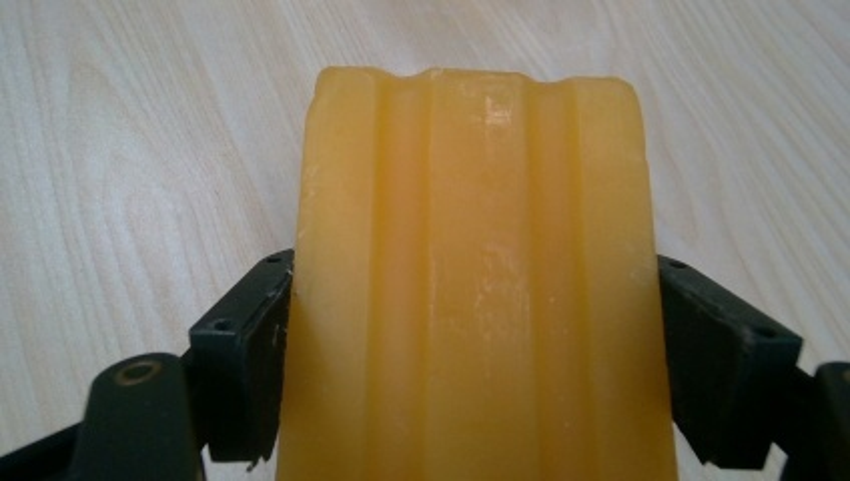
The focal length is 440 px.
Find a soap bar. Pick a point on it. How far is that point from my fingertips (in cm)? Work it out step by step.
Where the fingertips would meet: at (458, 265), depth ≈ 11.2 cm
Soap bar: at (476, 371), depth ≈ 7.4 cm
Forward = object depth - fingertip depth = 7.4 - 11.2 = -3.8 cm
Right of the fingertips ≈ 0.0 cm
Down from the fingertips ≈ 1.6 cm
Total distance = √(forward² + right² + down²) = √((-3.8)² + 0.0² + 1.6²) = 4.1 cm
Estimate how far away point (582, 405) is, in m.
0.074
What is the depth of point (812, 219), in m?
0.168
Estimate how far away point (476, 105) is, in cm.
8.4
